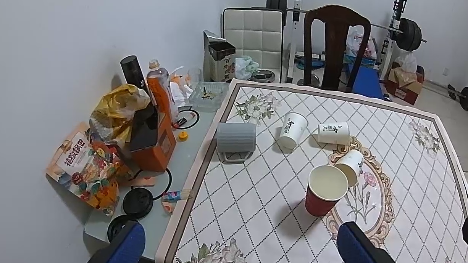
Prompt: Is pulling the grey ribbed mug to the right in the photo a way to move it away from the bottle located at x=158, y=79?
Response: Yes

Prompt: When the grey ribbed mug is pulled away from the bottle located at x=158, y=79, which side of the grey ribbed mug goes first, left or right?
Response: Right

